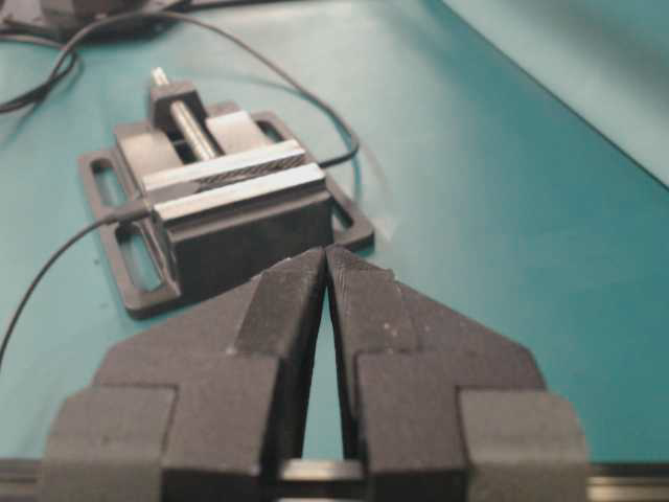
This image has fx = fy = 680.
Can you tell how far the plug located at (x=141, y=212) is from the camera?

Roughly 14.9 inches.

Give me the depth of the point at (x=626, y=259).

Close to 16.4 inches.

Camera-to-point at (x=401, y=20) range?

It's 30.6 inches away.

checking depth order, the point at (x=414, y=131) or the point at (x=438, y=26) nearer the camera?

That would be the point at (x=414, y=131).

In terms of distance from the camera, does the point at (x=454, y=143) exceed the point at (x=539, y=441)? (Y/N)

Y.

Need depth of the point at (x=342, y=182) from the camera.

19.5 inches from the camera.

